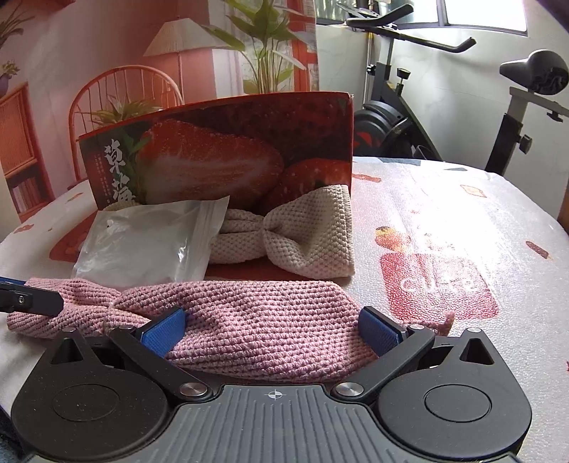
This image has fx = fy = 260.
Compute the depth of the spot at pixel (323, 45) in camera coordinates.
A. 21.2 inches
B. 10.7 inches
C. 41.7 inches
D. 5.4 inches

C

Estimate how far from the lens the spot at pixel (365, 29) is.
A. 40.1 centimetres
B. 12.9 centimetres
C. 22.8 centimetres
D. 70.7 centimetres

D

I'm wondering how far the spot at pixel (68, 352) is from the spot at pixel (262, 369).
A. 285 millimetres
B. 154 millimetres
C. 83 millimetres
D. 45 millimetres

C

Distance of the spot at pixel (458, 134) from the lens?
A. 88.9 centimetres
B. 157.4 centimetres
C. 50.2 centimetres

A

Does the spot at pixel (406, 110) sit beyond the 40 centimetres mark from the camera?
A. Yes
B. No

A

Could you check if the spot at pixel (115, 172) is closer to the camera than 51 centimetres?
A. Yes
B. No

A

